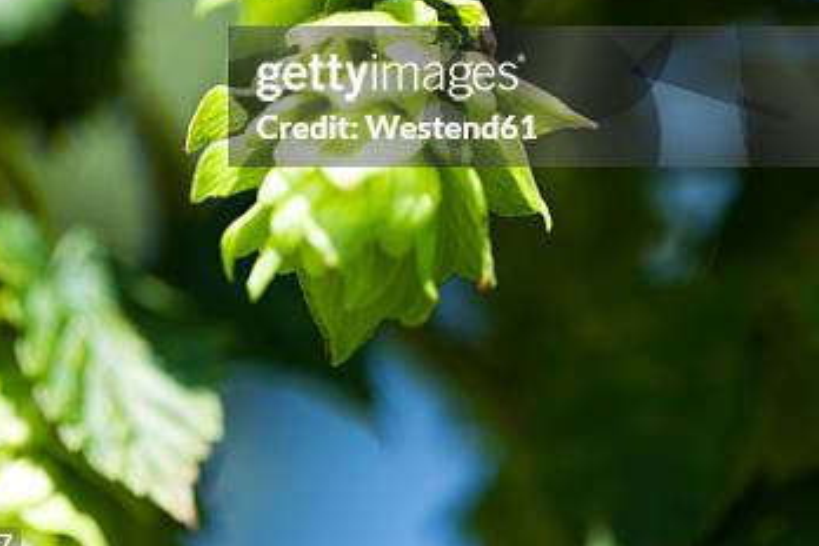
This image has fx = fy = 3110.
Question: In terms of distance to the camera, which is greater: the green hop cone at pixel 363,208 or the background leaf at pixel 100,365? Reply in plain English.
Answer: It would be the background leaf.

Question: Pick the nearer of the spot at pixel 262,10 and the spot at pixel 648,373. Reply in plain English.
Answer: The spot at pixel 262,10 is closer.

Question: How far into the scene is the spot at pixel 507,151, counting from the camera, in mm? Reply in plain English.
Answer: The spot at pixel 507,151 sits about 327 mm away.

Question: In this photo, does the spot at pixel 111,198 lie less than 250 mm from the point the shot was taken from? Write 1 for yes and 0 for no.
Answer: 0

